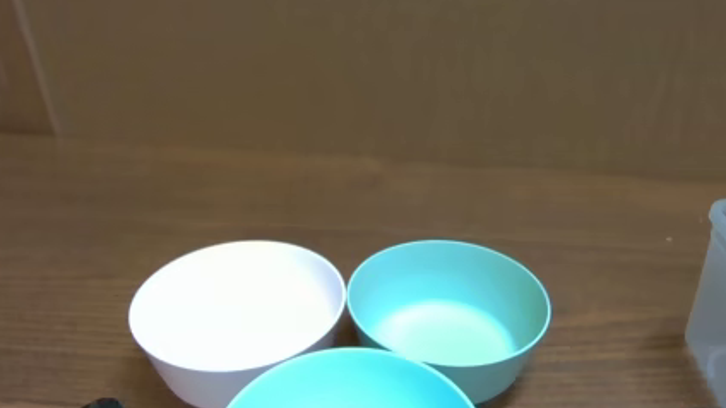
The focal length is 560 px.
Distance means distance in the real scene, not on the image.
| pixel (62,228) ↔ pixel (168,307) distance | 211mm |
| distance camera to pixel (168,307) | 334mm |
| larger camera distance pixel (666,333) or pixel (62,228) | Pixel (62,228) |
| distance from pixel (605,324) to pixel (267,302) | 232mm |
